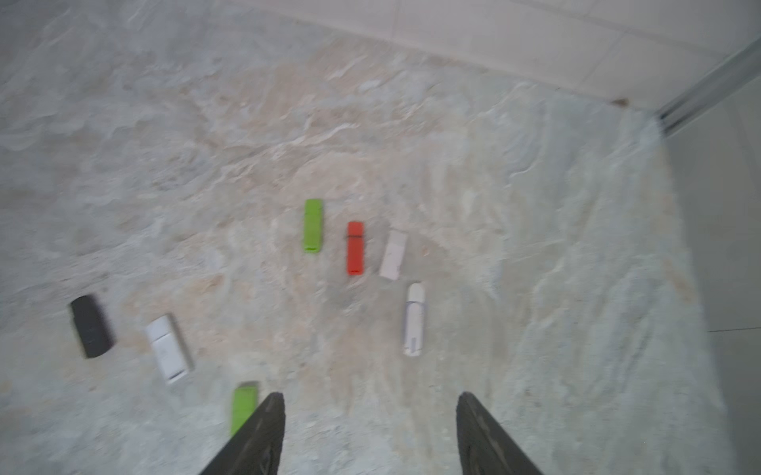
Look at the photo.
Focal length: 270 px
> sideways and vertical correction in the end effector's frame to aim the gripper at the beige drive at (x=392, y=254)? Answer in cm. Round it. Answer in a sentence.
It's 2 centimeters right and 4 centimeters down.
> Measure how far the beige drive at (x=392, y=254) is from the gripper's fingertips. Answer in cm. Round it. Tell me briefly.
20 centimeters away.
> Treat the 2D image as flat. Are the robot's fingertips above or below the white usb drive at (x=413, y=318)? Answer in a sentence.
The robot's fingertips appear below the white usb drive at (x=413, y=318) in the 2D image.
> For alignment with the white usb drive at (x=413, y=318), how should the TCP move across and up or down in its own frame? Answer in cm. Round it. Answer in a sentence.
It's 4 centimeters right and 9 centimeters down.
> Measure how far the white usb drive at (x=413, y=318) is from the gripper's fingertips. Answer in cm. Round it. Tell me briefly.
18 centimeters away.
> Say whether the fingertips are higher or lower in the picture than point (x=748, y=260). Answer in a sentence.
In the picture, the fingertips appear lower than point (x=748, y=260).
